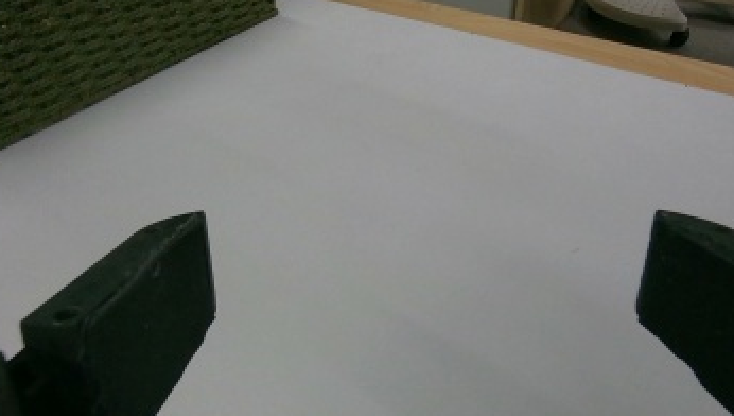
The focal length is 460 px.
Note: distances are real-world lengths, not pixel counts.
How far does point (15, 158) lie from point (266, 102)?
20.0 centimetres

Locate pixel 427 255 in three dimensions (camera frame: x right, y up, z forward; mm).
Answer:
(35, -27, 265)

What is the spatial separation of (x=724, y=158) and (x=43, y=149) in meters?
0.51

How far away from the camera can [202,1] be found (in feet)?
1.51

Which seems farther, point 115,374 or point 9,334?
point 9,334

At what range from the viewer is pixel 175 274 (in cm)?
7.8

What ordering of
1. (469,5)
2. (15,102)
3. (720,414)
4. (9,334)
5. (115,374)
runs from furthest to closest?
(469,5) → (15,102) → (9,334) → (720,414) → (115,374)

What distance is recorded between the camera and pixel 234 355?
0.23 metres

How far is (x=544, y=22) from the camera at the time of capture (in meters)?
1.64

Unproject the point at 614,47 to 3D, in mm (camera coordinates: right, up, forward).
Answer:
(254, 165, 458)

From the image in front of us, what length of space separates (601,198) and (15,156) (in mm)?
438

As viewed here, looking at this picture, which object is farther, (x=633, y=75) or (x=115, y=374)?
(x=633, y=75)

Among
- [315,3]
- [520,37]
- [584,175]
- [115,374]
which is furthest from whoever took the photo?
[315,3]

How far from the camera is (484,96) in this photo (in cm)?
37.9

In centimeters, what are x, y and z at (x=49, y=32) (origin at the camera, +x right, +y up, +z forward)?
(-25.5, 14.1, 37.5)

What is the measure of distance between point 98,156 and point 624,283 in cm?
37.6

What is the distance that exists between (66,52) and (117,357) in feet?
1.37

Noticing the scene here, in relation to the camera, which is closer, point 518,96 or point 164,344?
point 164,344

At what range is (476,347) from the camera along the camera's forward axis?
22.3 cm

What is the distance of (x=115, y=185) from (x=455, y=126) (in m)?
0.25

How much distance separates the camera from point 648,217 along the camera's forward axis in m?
0.27

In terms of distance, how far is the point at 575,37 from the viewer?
18.92 inches

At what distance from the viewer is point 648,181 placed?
0.955 ft
